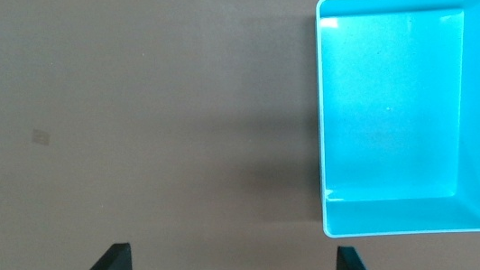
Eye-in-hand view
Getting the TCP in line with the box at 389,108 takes 217mm right and 45mm up.
